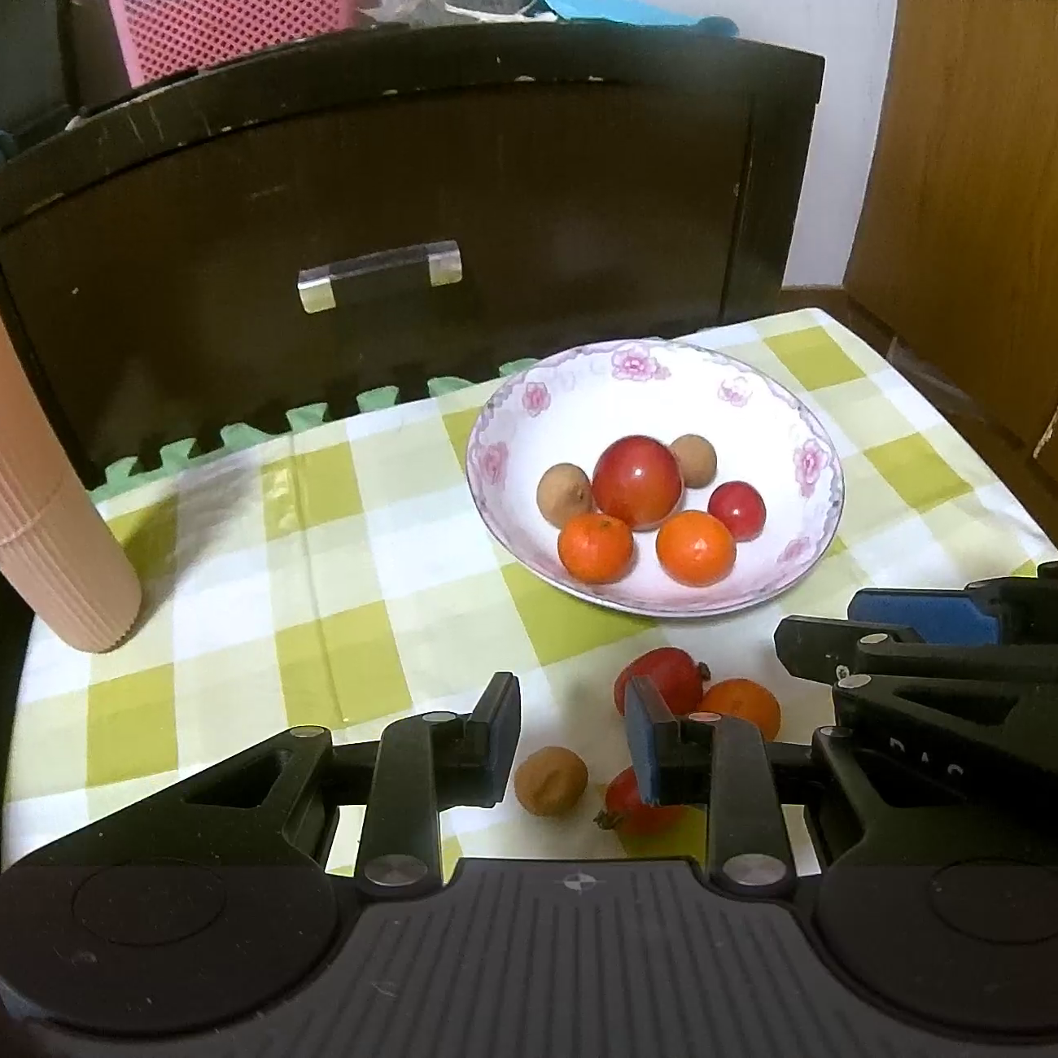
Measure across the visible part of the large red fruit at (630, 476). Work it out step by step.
True size ≈ 4.1 cm
Edges: (599, 458), (677, 503)
Apparent size = √((677 − 599)² + (503 − 458)²) = 90 px
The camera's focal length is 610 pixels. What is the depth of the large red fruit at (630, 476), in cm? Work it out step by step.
Distance = focal length × true size ÷ apparent size = 610 × 4.1 ÷ 90 = 27.8 cm
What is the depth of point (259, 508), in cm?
30.2
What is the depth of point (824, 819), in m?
0.087
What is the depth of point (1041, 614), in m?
0.130
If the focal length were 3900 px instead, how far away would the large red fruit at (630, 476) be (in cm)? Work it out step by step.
Distance = focal length × true size ÷ apparent size = 3900 × 4.1 ÷ 90 = 177.7 cm
